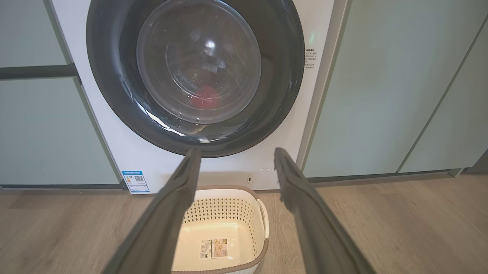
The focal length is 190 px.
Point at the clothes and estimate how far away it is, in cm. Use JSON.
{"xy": [206, 96], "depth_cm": 51.0}
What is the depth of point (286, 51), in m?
0.412
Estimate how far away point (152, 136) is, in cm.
51.4
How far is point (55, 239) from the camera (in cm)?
58.7
